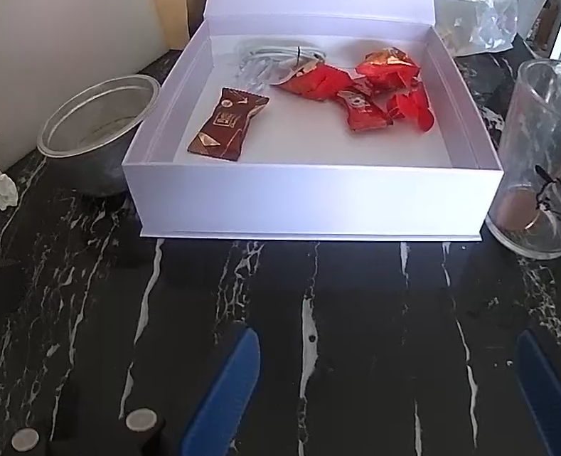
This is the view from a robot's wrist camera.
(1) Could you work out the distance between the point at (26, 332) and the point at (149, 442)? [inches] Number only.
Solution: 8.4
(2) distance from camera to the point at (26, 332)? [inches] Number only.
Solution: 9.3
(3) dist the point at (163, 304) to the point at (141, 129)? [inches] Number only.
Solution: 4.2
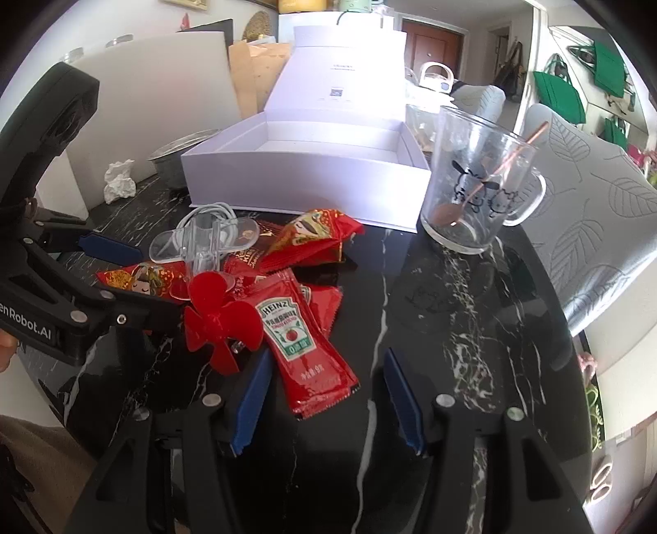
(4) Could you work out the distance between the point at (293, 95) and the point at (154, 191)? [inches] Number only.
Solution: 10.3
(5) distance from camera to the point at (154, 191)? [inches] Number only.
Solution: 10.2
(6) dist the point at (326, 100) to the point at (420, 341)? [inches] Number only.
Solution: 14.8
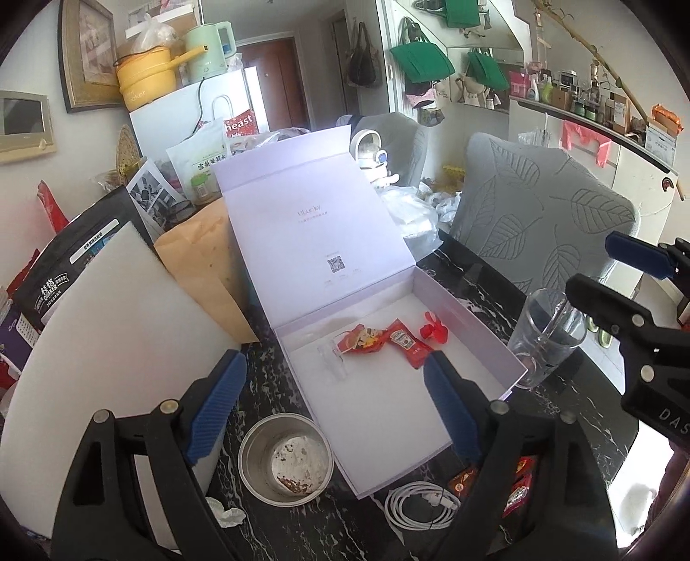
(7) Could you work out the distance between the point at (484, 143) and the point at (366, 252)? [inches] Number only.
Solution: 16.5
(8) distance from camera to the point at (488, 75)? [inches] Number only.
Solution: 58.3
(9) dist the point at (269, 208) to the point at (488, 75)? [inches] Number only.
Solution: 95.4
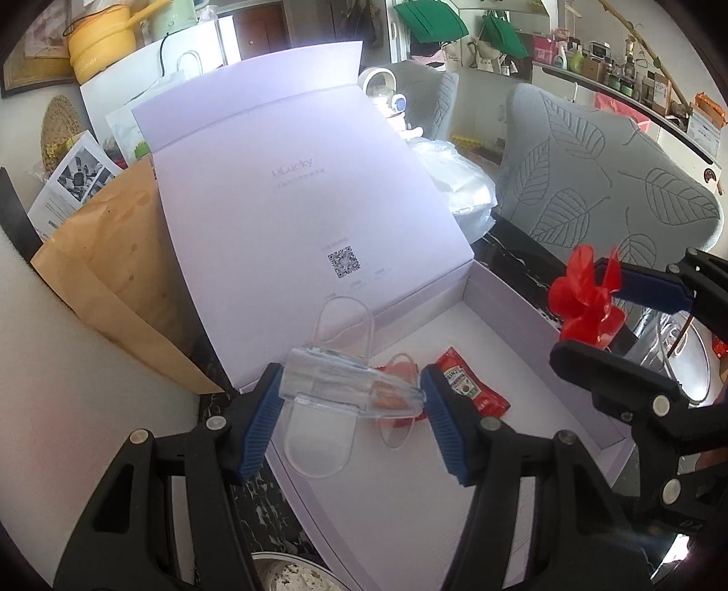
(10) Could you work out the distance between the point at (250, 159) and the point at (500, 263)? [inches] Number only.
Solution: 11.6
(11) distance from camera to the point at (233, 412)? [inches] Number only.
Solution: 3.1
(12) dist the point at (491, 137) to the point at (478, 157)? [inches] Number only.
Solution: 9.6
